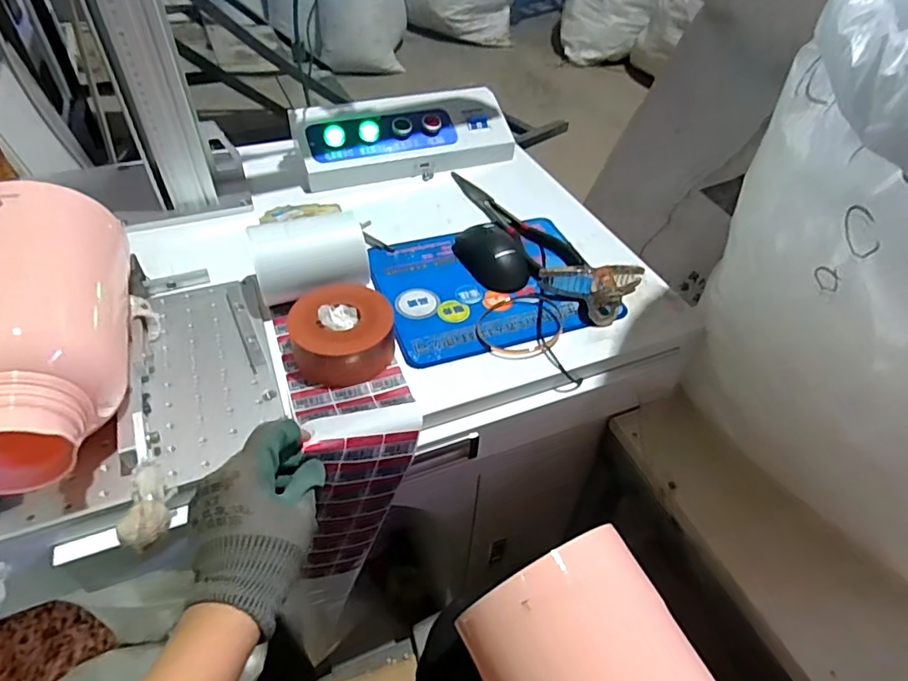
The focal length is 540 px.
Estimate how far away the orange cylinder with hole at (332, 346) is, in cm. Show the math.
Opposite edges: (289, 335), (393, 335)
True size ≈ 9.9 cm
Size in the image = 393 - 289 = 104 px
Distance from the camera = focal length × true size / size in the image = 540 × 9.9 / 104 = 51.4 cm
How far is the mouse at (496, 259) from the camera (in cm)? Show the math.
Opposite edges: (469, 227), (522, 289)
True size ≈ 9.4 cm
Size in the image = √((522 - 469)² + (289 - 227)²) = 82 px
Distance from the camera = focal length × true size / size in the image = 540 × 9.4 / 82 = 61.9 cm
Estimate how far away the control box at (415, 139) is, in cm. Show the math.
Opposite edges: (300, 153), (507, 124)
True size ≈ 30.5 cm
Size in the image = √((507 - 300)² + (153 - 124)²) = 209 px
Distance from the camera = focal length × true size / size in the image = 540 × 30.5 / 209 = 78.8 cm
